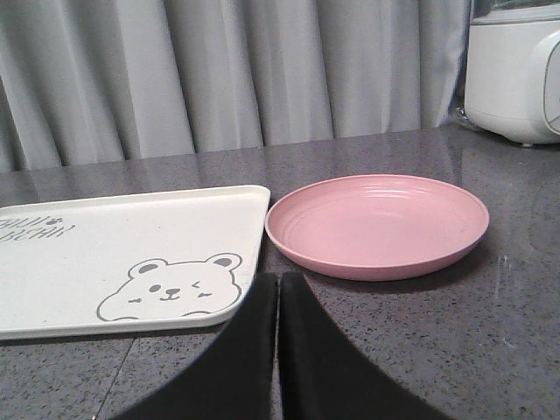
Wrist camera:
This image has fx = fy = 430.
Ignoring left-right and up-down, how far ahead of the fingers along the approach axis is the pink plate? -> 27.9 cm
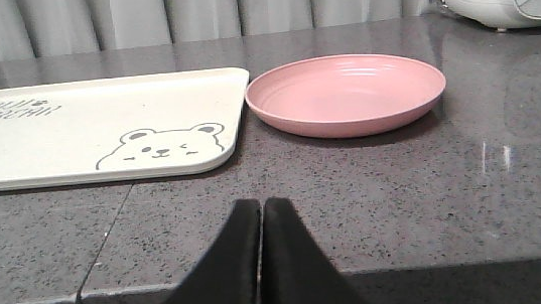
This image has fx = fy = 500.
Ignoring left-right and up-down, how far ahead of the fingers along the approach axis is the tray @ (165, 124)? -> 38.3 cm
